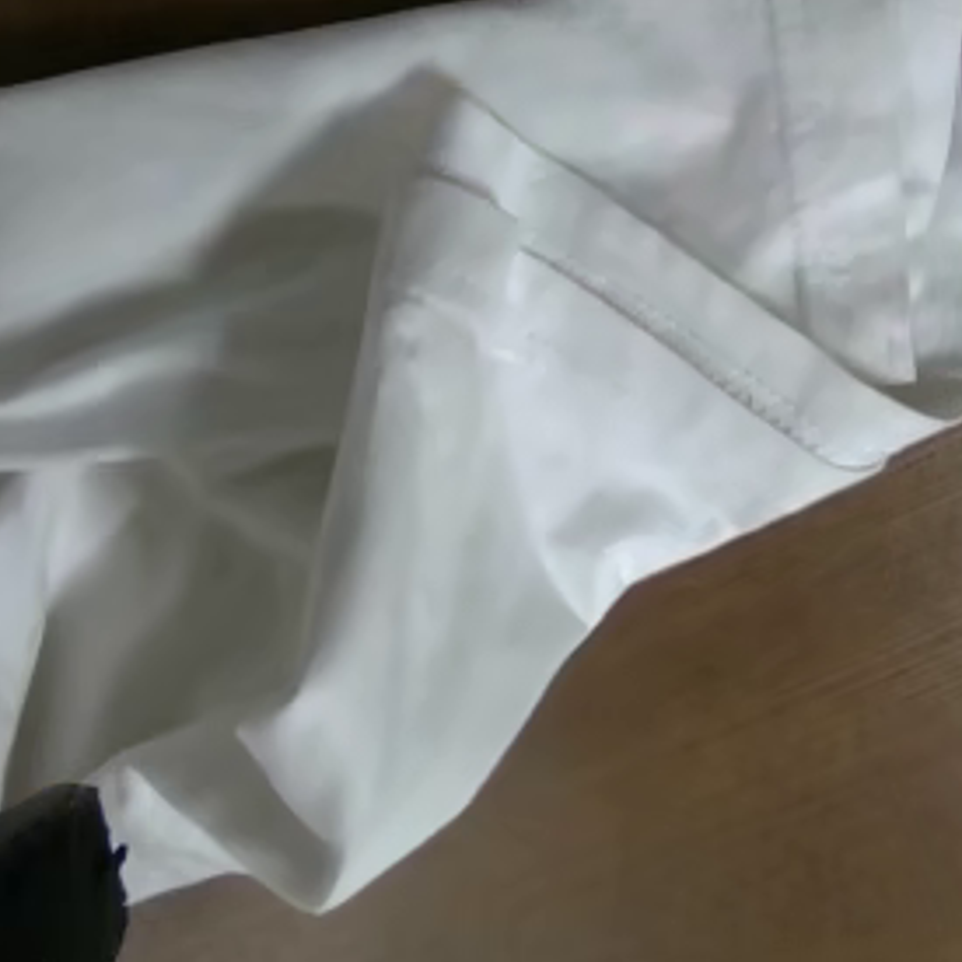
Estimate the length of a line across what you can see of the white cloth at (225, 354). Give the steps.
Physical size ≈ 16.5 cm
Edges: (164, 56), (338, 896)
Size in the image = √((338 − 164)² + (896 − 56)²) = 858 px
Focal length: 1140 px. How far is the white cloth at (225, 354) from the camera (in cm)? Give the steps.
Depth = focal length × physical size ÷ size in the image = 1140 × 16.5 ÷ 858 = 21.9 cm
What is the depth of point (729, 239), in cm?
22.0
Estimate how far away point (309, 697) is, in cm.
21.2
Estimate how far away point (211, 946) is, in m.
0.295
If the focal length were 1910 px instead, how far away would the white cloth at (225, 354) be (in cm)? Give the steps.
Depth = focal length × physical size ÷ size in the image = 1910 × 16.5 ÷ 858 = 36.7 cm
